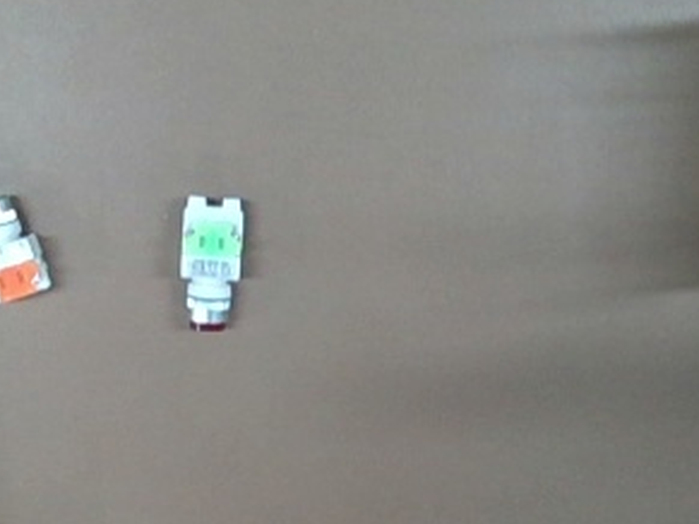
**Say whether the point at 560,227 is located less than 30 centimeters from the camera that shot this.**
no

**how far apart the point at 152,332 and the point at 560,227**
It's about 27.9 centimeters.

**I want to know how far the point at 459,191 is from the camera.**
It's about 62.2 centimeters away.

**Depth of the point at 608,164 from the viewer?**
It's 63.4 centimeters away.

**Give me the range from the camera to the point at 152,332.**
About 60.4 centimeters.

